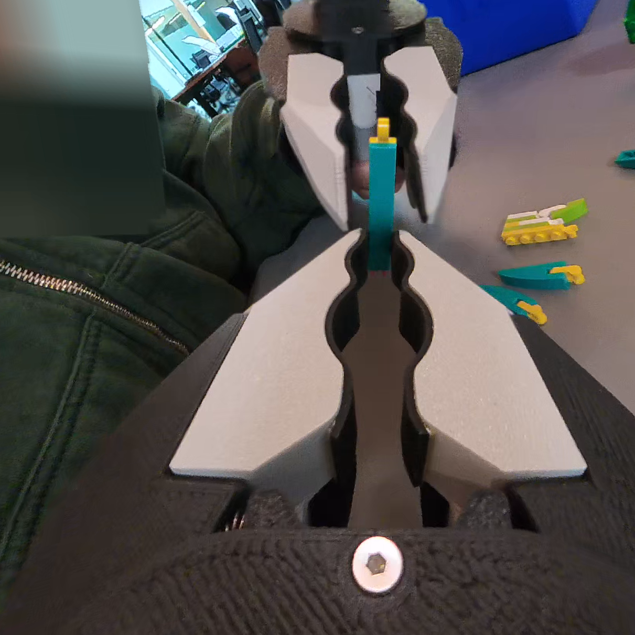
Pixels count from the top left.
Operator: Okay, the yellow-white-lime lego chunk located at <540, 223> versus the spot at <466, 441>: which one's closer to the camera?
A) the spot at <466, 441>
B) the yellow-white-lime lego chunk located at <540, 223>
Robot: A
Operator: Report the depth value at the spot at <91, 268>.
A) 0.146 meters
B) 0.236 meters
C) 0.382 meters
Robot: B
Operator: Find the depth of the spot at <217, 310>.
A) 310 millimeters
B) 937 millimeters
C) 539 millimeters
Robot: A
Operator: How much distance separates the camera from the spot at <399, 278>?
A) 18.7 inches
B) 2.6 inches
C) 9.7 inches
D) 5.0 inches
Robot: D
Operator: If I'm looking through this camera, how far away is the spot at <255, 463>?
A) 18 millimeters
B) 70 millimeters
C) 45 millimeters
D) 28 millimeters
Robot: B
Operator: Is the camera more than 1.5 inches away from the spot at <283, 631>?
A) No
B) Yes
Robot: B
